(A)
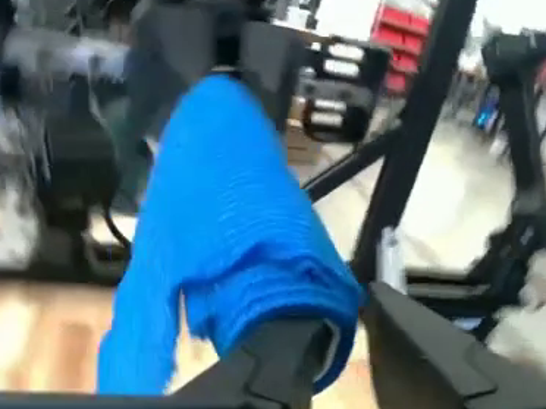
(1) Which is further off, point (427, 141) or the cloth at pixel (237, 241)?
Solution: point (427, 141)
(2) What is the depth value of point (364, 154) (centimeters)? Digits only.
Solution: 54.8
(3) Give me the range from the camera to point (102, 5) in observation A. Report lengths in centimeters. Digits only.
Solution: 32.5
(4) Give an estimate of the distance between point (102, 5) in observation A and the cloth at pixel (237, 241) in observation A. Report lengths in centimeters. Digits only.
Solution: 27.8
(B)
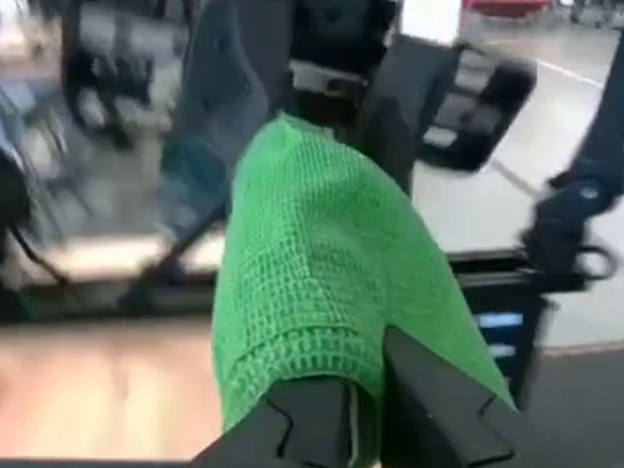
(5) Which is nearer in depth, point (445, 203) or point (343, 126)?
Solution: point (343, 126)
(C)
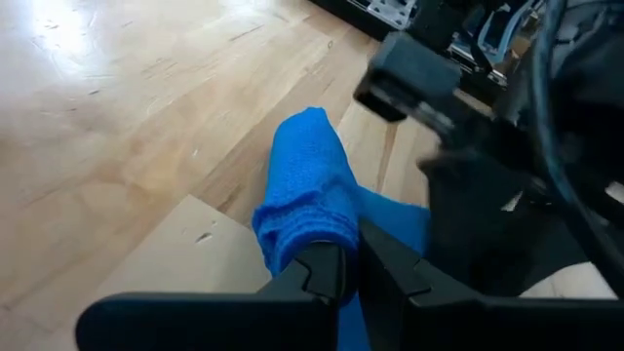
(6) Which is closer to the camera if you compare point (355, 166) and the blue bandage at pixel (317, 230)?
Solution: blue bandage at pixel (317, 230)
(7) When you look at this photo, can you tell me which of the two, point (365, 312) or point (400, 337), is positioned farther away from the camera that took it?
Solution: point (365, 312)
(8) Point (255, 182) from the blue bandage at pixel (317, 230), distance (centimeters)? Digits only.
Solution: 8.6
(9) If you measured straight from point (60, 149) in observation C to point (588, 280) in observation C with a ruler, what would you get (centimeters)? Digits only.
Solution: 33.2
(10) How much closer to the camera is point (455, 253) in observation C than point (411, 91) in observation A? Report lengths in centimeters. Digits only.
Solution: 37.1
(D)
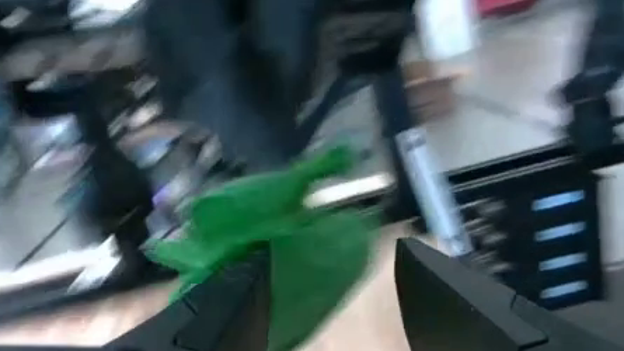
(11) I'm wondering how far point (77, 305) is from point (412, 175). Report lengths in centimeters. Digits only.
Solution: 44.8
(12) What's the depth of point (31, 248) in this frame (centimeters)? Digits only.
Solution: 317.5
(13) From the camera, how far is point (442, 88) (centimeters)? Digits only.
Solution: 387.9
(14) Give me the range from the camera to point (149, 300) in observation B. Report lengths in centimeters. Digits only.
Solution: 57.3
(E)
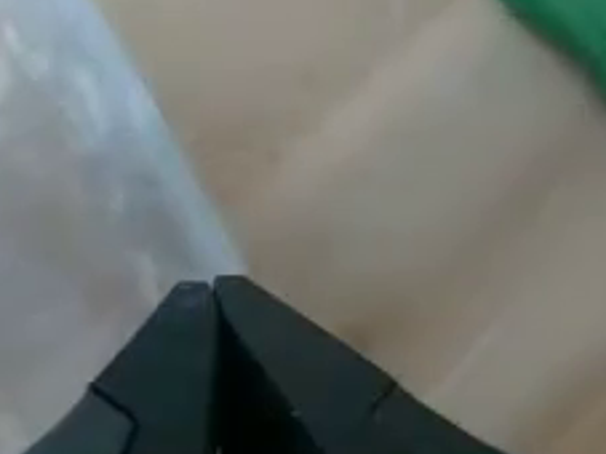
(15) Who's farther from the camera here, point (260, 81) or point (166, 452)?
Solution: point (260, 81)
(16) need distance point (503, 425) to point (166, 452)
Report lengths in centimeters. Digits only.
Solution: 11.5
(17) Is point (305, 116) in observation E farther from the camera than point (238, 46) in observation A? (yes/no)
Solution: No
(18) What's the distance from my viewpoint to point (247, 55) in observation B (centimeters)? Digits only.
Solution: 20.3
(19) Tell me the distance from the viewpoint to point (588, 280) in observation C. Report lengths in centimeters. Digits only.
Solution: 22.6
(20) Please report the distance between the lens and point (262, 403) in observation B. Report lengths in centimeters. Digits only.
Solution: 7.2
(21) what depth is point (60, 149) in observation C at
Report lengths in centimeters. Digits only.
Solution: 13.5
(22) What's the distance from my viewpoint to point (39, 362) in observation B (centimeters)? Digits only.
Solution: 52.7
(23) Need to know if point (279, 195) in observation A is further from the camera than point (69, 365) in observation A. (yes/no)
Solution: No
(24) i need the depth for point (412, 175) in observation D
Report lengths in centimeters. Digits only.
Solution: 52.3
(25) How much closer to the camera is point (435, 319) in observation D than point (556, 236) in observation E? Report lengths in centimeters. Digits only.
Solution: 8.4
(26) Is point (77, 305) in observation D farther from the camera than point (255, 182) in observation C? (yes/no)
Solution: Yes
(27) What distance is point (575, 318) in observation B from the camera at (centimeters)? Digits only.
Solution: 200.5
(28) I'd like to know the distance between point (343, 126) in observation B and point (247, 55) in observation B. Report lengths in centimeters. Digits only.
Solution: 5.2
